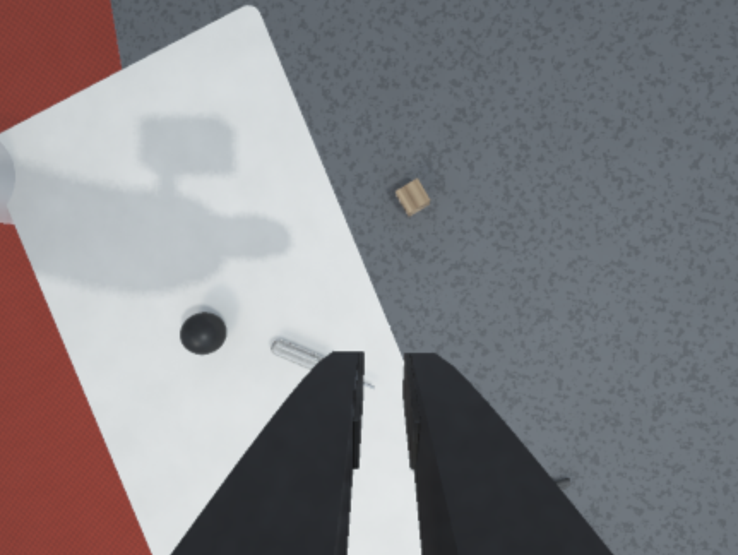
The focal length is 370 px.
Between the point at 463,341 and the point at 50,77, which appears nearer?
the point at 463,341

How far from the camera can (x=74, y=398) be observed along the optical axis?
1272mm

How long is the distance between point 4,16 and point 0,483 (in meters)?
1.596

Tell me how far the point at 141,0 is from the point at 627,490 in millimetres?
648

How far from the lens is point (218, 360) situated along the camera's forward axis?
0.365 meters

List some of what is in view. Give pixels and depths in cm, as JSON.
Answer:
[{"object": "screwdriver", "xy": [298, 355], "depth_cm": 33.9}, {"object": "cube", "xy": [413, 197], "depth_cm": 31.6}, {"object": "ball", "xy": [202, 333], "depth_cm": 32.6}]

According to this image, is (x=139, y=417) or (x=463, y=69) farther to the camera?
(x=139, y=417)

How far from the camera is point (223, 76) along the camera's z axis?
358mm

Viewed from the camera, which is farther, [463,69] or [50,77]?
[50,77]

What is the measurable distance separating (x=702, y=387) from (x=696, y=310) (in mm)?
68

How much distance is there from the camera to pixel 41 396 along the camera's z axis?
1288 millimetres

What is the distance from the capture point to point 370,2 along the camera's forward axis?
339mm

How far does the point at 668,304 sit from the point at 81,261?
560mm

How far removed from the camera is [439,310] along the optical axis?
0.337 m

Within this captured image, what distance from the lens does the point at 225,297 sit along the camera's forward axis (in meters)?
0.363

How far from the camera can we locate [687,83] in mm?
306

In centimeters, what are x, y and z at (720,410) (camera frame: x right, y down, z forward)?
(30.8, 11.6, 30.8)

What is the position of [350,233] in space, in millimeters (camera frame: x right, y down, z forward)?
(-17, -41, 345)
